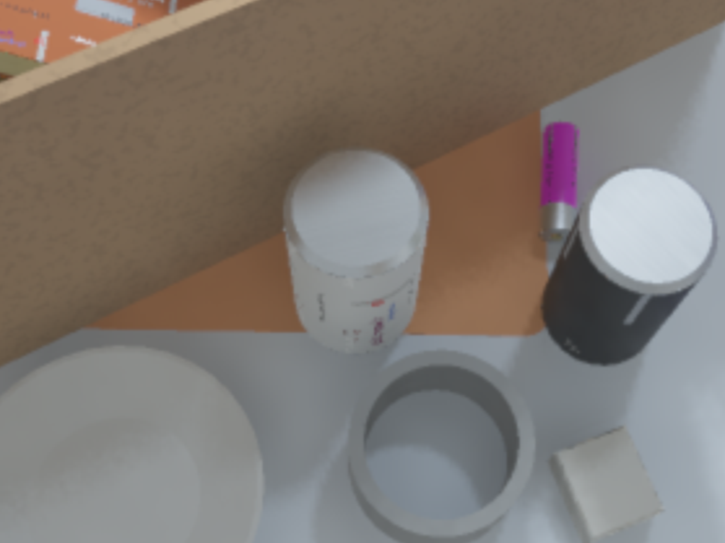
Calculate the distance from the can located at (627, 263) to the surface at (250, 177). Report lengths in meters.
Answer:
0.19 m
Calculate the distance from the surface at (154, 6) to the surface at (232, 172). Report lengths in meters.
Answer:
0.10 m
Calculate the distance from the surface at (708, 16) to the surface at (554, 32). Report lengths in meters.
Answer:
0.15 m
